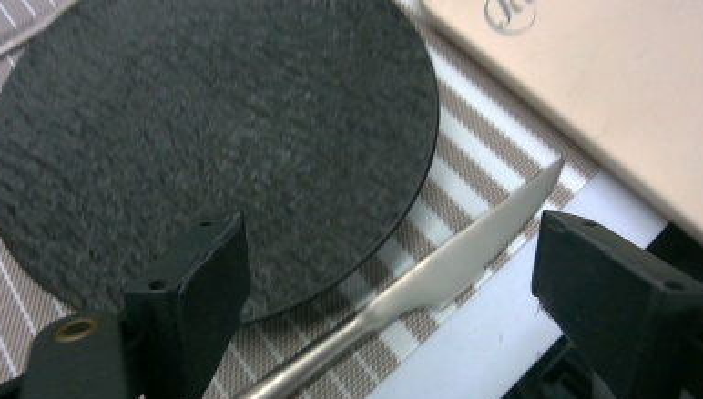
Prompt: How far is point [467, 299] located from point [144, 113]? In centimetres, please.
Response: 18.0 cm.

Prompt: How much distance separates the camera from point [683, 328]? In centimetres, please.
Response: 6.4 cm.

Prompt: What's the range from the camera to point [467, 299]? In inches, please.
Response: 6.8 in.

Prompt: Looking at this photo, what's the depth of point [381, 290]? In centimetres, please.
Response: 17.4 cm.

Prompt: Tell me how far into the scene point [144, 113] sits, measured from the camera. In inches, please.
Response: 7.9 in.

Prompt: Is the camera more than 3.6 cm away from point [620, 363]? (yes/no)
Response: Yes.

